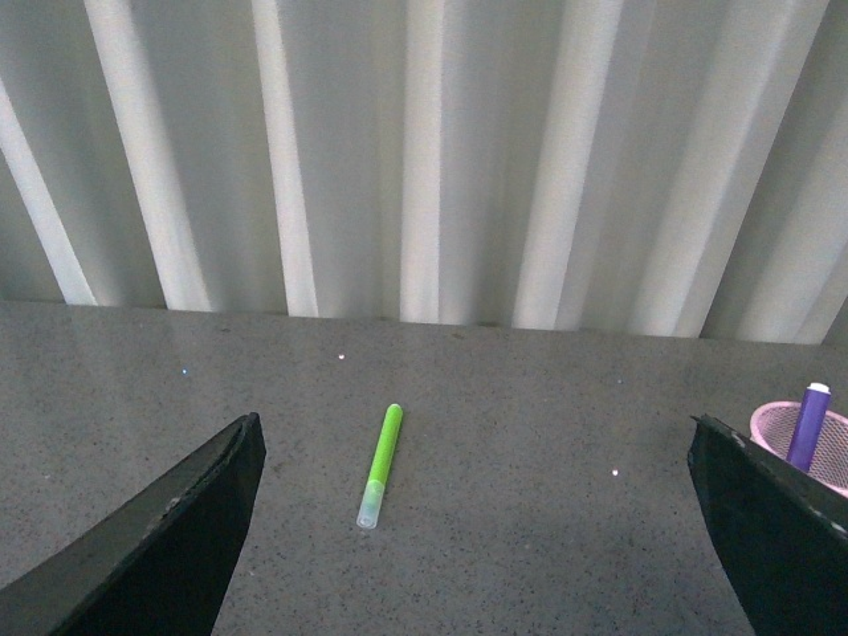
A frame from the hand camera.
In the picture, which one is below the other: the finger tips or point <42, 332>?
the finger tips
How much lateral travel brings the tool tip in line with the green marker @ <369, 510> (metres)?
left: 0.052
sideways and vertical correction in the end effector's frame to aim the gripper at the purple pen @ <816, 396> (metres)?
right: 0.291, then down: 0.177
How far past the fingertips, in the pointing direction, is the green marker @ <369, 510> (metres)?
0.209
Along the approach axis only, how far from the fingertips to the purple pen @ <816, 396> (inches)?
9.5
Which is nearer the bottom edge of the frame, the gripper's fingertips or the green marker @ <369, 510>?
the green marker @ <369, 510>
